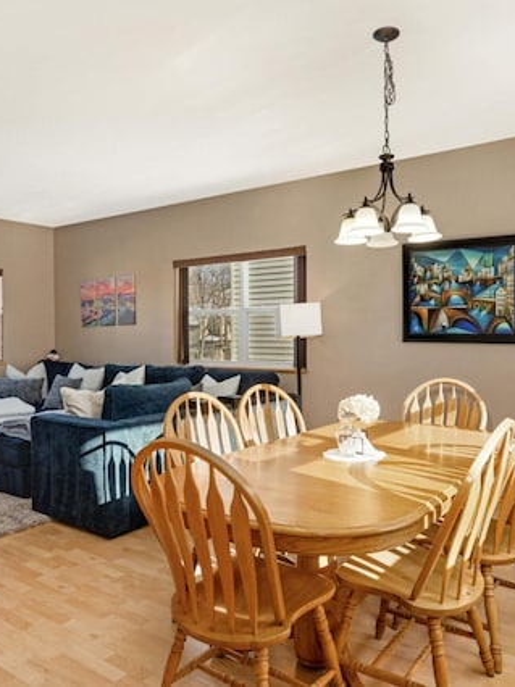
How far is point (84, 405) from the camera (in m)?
3.77
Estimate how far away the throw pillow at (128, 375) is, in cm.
565.6
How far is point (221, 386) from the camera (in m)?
5.04
